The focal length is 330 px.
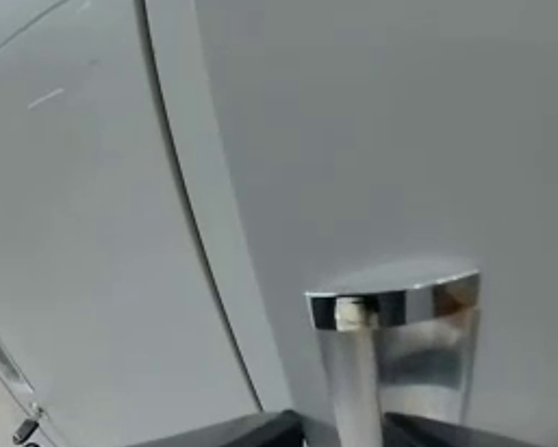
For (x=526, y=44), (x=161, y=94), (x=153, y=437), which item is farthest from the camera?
(x=153, y=437)

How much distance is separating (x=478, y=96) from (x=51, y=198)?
0.162 meters

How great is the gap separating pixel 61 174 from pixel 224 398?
121 mm

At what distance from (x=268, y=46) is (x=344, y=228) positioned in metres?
0.062

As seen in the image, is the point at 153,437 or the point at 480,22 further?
the point at 153,437

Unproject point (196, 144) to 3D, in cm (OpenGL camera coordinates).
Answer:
(-2.6, 2.5, -10.4)

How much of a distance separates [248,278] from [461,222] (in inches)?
2.91

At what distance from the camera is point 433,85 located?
8.2 centimetres

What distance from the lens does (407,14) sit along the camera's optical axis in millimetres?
80

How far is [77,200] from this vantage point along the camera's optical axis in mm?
127

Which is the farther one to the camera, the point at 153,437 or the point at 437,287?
the point at 153,437

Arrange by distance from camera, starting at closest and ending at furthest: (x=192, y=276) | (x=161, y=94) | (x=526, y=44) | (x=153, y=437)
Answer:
(x=526, y=44), (x=161, y=94), (x=192, y=276), (x=153, y=437)

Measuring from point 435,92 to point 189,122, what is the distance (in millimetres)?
73

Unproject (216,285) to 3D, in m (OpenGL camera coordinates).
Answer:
(-0.024, -0.023, -0.122)

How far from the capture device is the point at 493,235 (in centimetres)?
8.6

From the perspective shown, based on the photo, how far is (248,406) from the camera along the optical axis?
0.145m

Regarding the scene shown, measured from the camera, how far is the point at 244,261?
0.115 metres

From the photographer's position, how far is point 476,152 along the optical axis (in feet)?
0.271

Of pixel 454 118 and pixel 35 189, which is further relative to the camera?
pixel 35 189

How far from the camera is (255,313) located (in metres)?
0.122

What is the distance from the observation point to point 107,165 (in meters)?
0.117

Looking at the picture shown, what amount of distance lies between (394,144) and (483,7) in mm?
47

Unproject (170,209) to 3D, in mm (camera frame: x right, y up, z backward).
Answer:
(-38, 5, -116)
